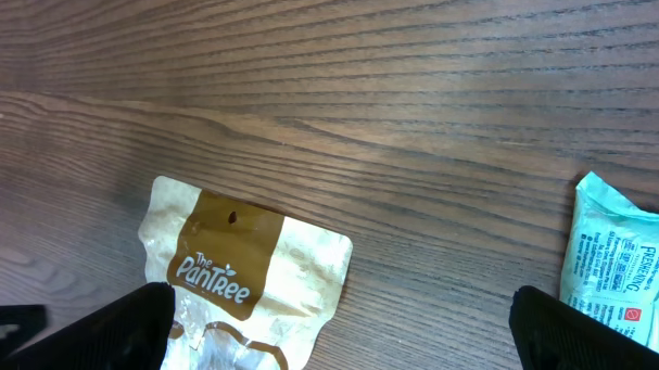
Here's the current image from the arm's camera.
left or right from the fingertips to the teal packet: Right
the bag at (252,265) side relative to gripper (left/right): Left
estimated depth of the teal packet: 5.1in
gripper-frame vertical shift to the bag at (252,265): Down 2.7in
